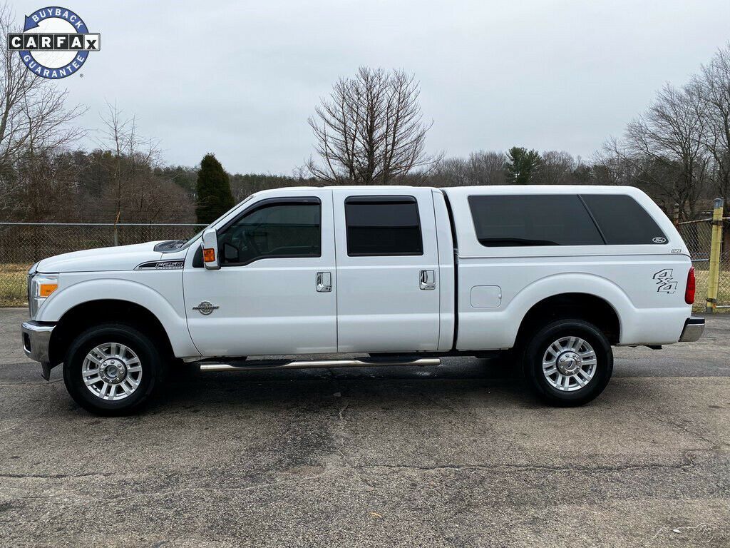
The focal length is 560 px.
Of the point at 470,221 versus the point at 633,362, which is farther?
the point at 633,362

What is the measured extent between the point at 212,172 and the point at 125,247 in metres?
20.6

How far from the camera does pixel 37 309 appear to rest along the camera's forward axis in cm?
493

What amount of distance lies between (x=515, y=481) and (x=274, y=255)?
8.82 ft

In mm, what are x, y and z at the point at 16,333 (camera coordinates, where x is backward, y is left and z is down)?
(-8984, 5561, 951)

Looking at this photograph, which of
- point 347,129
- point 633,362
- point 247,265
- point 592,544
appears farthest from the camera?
point 347,129

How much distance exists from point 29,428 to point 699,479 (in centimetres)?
519

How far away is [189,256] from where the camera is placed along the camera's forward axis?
495 centimetres

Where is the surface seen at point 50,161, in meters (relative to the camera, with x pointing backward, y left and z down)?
(-17.03, 9.51, -3.40)

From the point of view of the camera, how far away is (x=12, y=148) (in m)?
15.3

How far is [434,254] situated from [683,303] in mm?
2398

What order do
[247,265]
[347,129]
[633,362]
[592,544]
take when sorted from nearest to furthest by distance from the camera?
[592,544]
[247,265]
[633,362]
[347,129]

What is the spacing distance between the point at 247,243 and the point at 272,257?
10.5 inches

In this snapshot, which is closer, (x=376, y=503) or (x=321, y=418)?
(x=376, y=503)

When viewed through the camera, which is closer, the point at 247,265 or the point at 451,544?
the point at 451,544

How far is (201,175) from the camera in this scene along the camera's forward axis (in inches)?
994

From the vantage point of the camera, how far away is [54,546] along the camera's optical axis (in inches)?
117

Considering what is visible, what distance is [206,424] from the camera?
485cm

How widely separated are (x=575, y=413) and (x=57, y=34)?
1426cm

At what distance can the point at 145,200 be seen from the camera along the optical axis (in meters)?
20.9

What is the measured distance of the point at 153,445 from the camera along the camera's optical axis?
4.39 m

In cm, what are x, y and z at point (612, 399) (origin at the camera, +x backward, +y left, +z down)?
(-558, -246, 124)

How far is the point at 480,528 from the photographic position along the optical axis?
317 cm
